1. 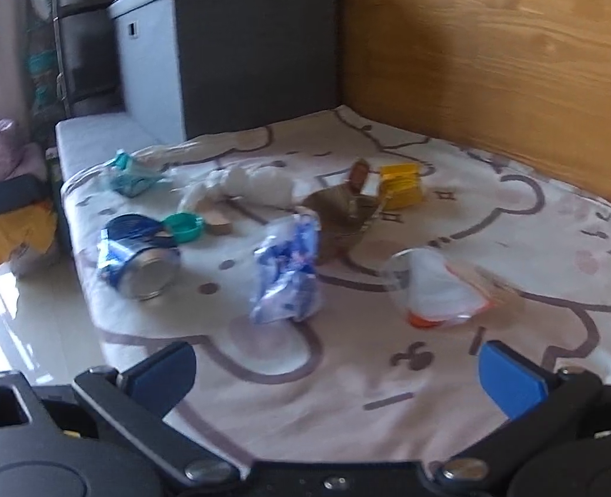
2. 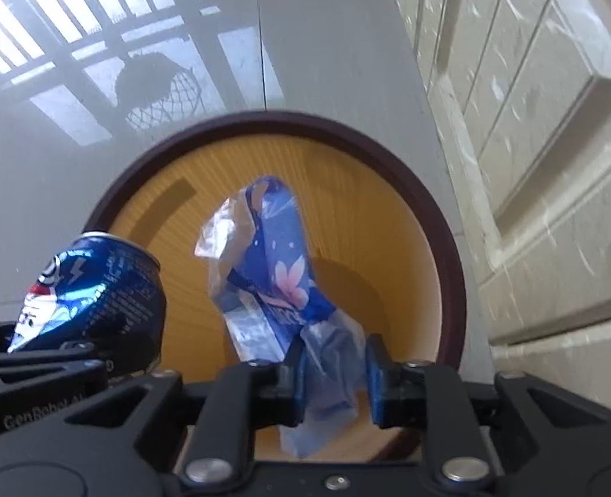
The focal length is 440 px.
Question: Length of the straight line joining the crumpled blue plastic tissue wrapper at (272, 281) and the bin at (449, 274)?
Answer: Roughly 12.5 cm.

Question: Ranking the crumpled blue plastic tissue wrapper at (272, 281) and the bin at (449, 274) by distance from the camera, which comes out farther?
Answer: The bin.

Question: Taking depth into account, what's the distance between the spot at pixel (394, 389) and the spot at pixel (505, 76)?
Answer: Roughly 24.0 cm.

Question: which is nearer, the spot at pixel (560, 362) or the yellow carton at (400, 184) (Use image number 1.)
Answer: The spot at pixel (560, 362).

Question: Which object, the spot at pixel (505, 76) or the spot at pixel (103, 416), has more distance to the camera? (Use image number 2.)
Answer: The spot at pixel (505, 76).

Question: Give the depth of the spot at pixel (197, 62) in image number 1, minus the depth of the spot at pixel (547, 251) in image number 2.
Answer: 47.2 cm.

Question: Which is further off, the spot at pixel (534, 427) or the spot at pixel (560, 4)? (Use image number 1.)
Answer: The spot at pixel (560, 4).

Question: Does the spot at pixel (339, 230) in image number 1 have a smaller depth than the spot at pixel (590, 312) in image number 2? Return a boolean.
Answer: False

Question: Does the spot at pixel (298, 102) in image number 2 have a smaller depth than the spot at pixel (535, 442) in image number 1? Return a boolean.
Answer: False

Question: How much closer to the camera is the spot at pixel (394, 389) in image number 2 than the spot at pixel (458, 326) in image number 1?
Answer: 25.9 cm.

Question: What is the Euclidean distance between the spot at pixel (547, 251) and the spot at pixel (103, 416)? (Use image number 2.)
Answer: Roughly 25.0 cm.

